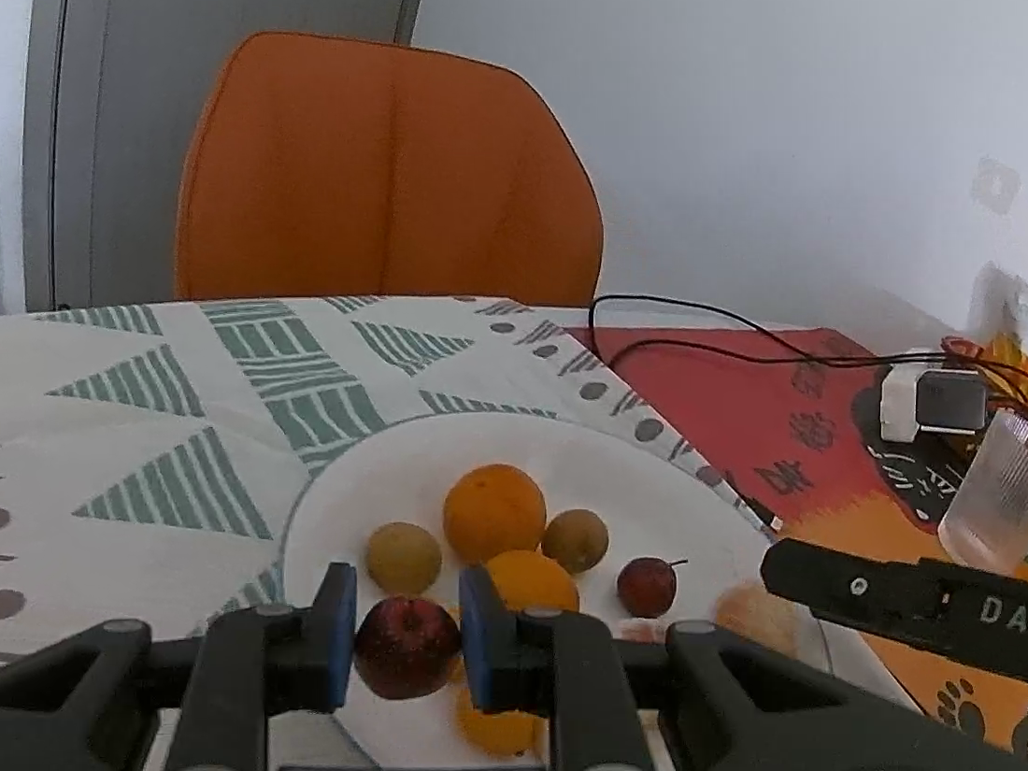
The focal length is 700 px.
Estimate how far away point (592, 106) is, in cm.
105.8
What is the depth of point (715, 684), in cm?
7.7
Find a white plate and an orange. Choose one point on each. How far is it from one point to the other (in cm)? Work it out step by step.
White plate: at (399, 472), depth ≈ 27.2 cm
Orange: at (492, 510), depth ≈ 25.8 cm
Difference across the image ≈ 3.8 cm
Depth difference = 27.2 - 25.8 = 1.4 cm
Distance = √(difference across the image² + depth difference²) = √(3.8² + 1.4²) = 4.0 cm
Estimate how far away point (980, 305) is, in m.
0.564
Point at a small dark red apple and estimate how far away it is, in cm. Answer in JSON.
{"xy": [409, 637], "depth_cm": 12.6}
